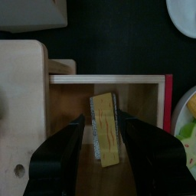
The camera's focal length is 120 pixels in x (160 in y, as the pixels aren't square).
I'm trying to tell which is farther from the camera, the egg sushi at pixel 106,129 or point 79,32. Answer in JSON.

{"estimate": "point 79,32"}

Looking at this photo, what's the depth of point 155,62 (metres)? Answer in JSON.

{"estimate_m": 0.188}

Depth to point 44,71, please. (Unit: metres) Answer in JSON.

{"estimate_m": 0.088}

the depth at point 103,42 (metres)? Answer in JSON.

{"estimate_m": 0.190}

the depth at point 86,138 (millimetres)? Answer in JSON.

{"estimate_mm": 189}

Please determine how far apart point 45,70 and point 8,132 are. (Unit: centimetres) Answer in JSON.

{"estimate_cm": 4.6}

